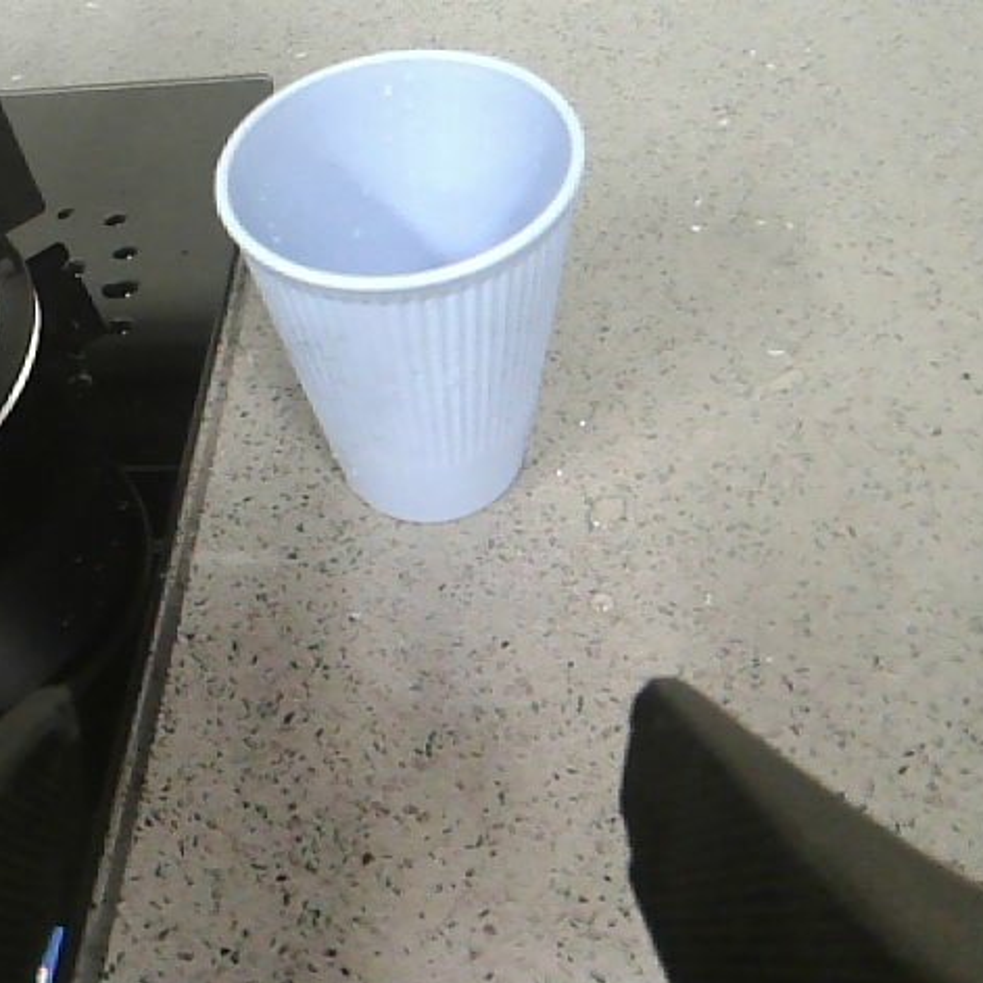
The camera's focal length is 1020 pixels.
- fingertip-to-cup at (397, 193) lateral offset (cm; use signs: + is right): +1.0
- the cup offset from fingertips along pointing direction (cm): 18.7
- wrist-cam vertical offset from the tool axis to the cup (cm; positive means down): -4.6
